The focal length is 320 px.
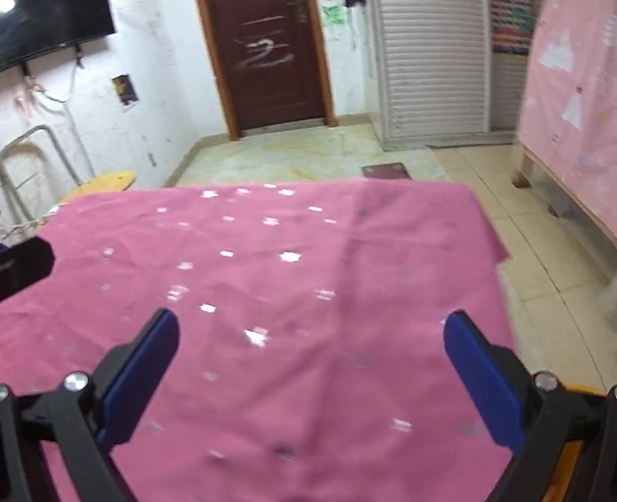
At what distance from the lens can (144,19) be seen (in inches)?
63.28

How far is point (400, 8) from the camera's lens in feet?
4.578

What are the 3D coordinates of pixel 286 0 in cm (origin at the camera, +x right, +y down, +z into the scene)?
(-17.0, -186.7, 189.2)

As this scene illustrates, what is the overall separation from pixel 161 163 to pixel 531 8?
2753mm

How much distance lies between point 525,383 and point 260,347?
0.516 ft

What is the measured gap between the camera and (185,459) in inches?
5.56

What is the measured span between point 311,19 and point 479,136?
1.487m

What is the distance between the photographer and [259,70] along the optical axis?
2.265 meters

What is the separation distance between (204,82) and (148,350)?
271.3 cm

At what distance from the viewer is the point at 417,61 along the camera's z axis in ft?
5.271

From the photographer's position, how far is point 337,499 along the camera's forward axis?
0.120 meters

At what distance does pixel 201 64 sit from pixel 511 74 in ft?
7.585

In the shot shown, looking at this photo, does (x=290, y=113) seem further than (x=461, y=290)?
Yes

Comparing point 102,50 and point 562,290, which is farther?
point 102,50

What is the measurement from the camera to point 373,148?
2097mm

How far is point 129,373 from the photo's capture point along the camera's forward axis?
2.74 inches

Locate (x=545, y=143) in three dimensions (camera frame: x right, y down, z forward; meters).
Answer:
(1.094, -0.468, 1.133)

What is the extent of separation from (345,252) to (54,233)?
409 mm

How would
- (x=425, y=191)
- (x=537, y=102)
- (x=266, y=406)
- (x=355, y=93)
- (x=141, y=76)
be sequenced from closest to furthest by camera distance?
(x=266, y=406), (x=425, y=191), (x=537, y=102), (x=141, y=76), (x=355, y=93)

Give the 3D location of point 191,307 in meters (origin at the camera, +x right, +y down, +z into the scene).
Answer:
(-0.088, 0.043, 0.230)

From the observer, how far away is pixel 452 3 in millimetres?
1333

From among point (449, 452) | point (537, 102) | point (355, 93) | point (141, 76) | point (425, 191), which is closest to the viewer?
point (449, 452)

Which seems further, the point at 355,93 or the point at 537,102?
the point at 355,93
